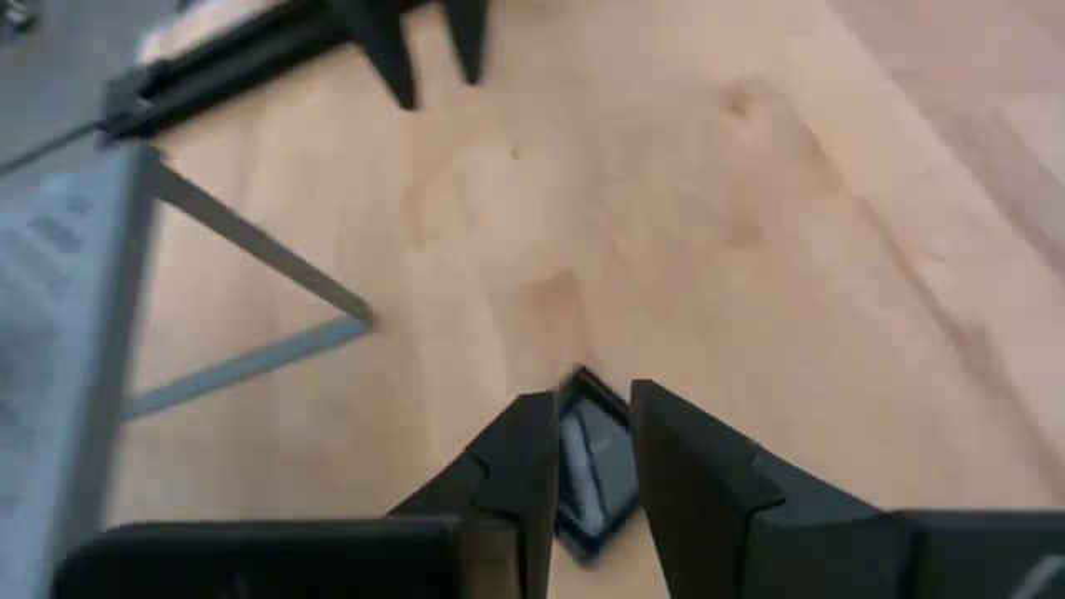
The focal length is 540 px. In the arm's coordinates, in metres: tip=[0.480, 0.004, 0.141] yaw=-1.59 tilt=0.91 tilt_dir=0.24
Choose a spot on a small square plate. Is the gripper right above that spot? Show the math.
Small square plate: pixel (593, 481)
Where the gripper would land: (667, 506)
Error right in the image ≈ -0.029 m
Error up in the image ≈ 0.010 m
Image right, in the arm's axes = (cos(yaw), sin(yaw)) = (cos(-1.59), sin(-1.59)) = (-0.019, -1.000)
Image up, in the arm's axes = (-sin(yaw), cos(yaw)) = (1.000, -0.019)
Move = error right × image right + error up × image up = -0.029 × (-0.019, -1.000) + 0.010 × (1.000, -0.019) = (0.011, 0.029) m
Target = tip + move = (0.480, 0.004) + (0.011, 0.029) = (0.491, 0.033) m
Distance to move = √(0.011² + 0.029²) = 0.031 m
Lined up (within 0.02 m)? 0.031 ≥ 0.02, so no
